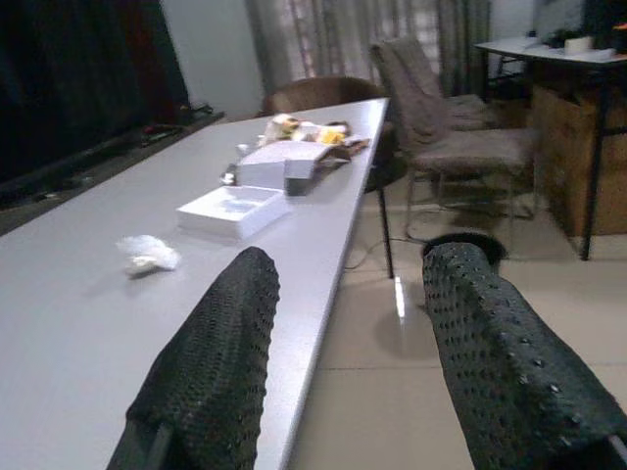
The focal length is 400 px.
Identify the one closer to the camera: the spot at column 168, row 245 or the spot at column 311, row 342.
(A) the spot at column 168, row 245 (B) the spot at column 311, row 342
B
Which sits closer to the camera, the spot at column 347, row 187 or the spot at column 293, row 138, in this frame?
(A) the spot at column 293, row 138 (B) the spot at column 347, row 187
B
Out of the spot at column 308, row 266 and the spot at column 184, row 222, which one is the farther away?
(A) the spot at column 184, row 222 (B) the spot at column 308, row 266
A
How far does the spot at column 308, row 266 sit from the spot at column 168, row 245?
(A) 24.1 centimeters (B) 11.6 centimeters (C) 49.7 centimeters
A
camera to the spot at column 332, row 183 distance pls
(A) 41.4 centimeters (B) 67.4 centimeters (C) 15.6 centimeters (D) 25.4 centimeters
B
How long would a straight line from the spot at column 184, row 222 to the spot at column 311, row 342 be?
(A) 35.2 centimeters (B) 67.0 centimeters
A
